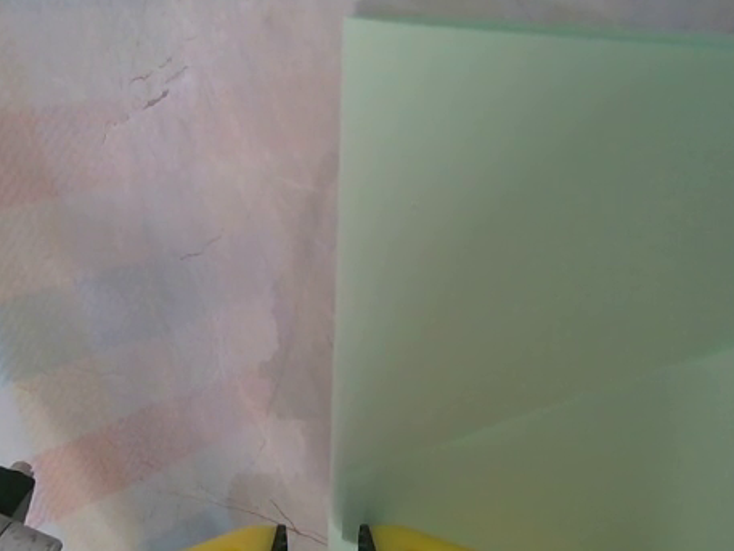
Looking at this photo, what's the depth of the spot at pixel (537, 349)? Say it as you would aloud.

six centimetres

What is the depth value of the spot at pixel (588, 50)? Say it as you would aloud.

five centimetres

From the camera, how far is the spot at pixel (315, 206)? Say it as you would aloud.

eight centimetres

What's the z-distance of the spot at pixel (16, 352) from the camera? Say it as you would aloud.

twenty-four centimetres

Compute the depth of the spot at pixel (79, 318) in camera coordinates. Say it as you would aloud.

seventeen centimetres

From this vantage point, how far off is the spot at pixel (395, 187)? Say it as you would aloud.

seven centimetres

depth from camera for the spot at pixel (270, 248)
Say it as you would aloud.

nine centimetres

